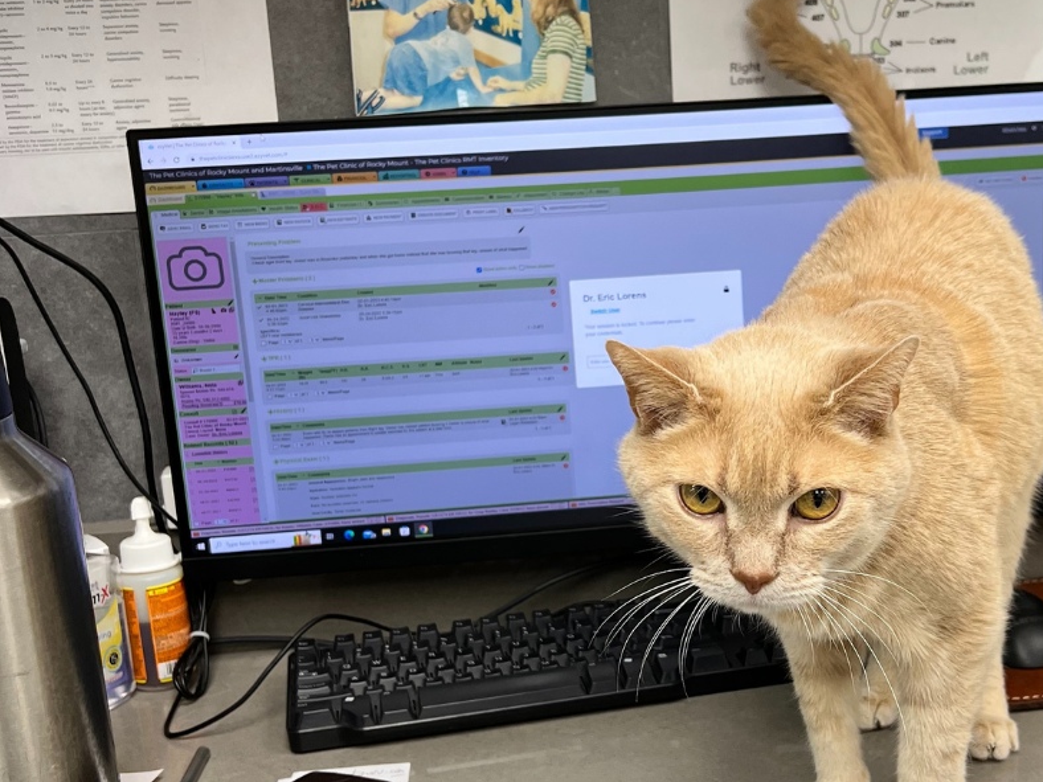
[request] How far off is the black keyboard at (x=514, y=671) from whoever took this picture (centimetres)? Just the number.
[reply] 99.9
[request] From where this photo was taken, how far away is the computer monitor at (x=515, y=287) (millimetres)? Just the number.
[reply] 1037
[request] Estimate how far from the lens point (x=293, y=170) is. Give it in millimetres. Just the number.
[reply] 1010
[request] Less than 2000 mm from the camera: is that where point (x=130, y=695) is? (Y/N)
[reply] Y
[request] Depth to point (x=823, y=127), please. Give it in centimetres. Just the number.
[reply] 103.9
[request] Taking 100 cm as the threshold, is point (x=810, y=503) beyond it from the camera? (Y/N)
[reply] N
